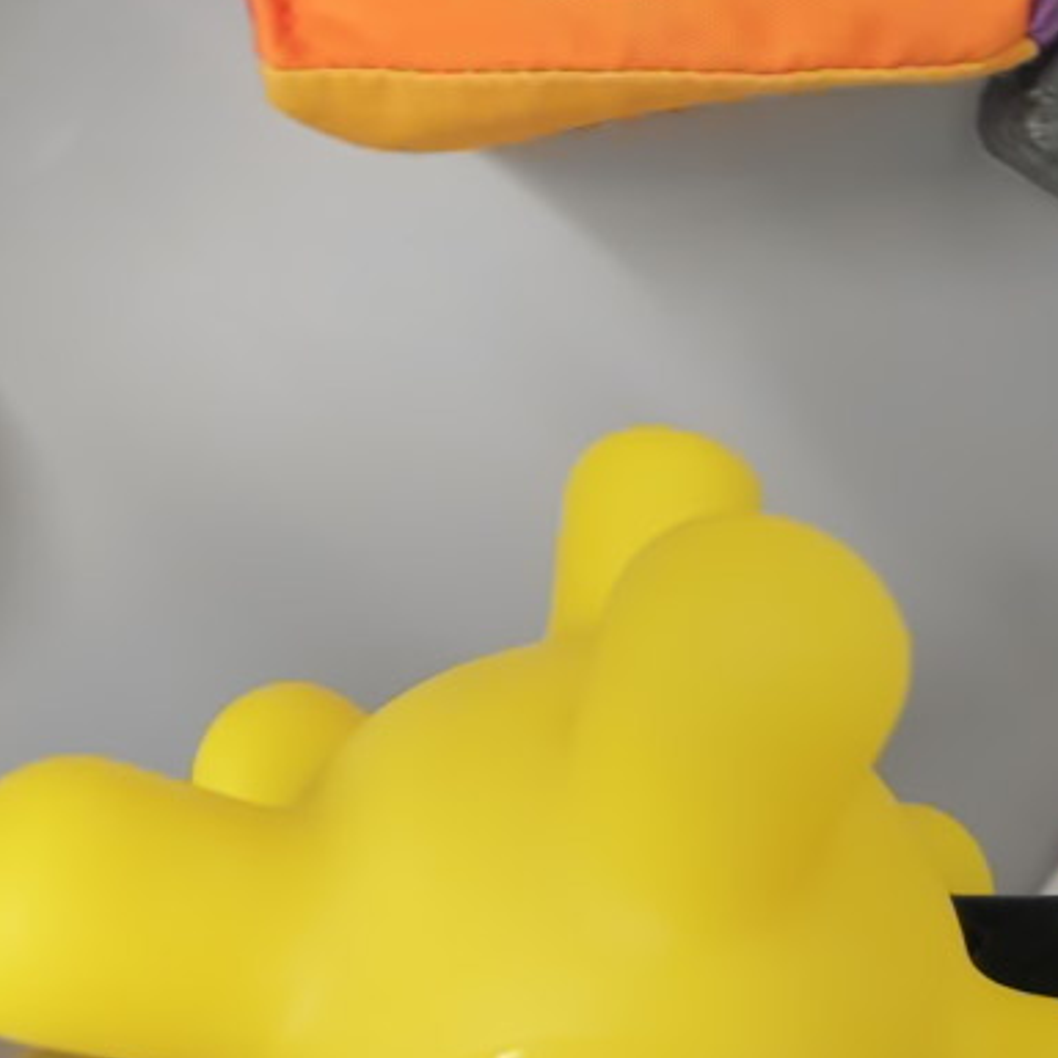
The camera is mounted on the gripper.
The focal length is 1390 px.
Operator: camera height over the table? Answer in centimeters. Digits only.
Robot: 20.6
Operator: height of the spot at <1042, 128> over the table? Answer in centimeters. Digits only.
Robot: 2.5
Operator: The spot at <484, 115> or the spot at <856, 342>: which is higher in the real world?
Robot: spot at <484, 115>
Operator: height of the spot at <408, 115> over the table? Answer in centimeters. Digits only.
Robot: 6.7
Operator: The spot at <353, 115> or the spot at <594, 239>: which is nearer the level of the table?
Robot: spot at <594, 239>
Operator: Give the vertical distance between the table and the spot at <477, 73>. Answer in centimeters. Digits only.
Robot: 6.9
